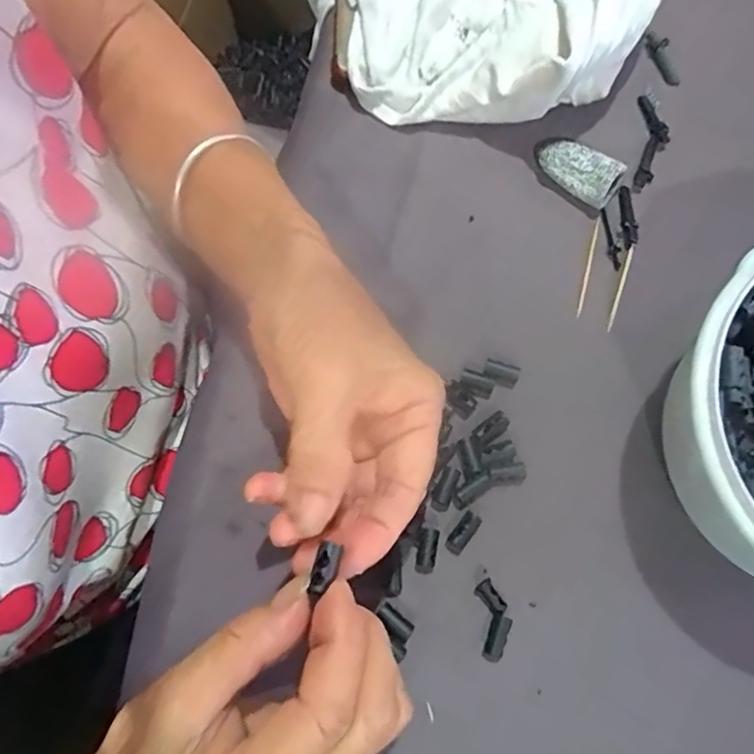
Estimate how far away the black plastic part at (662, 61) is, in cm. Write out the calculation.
Endpoints: (652, 31), (668, 85)
Physical span ≈ 3.4 cm
Span in the image = √((668 − 652)² + (85 − 31)²) = 56 px
Focal length ≈ 590 px
Distance from the camera = focal length × physical span / span in the image = 590 × 3.4 / 56 = 35.8 cm
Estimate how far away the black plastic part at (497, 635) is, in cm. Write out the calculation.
Endpoints: (503, 614), (489, 661)
Physical span ≈ 2.3 cm
Span in the image = √((503 − 489)² + (661 − 614)²) = 49 px
Distance from the camera = focal length × physical span / span in the image = 590 × 2.3 / 49 = 27.7 cm
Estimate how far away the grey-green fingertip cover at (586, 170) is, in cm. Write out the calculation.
Endpoints: (536, 150), (615, 190)
Physical span ≈ 5.0 cm
Span in the image = √((615 − 536)² + (190 − 150)²) = 89 px
Distance from the camera = focal length × physical span / span in the image = 590 × 5.0 / 89 = 33.1 cm
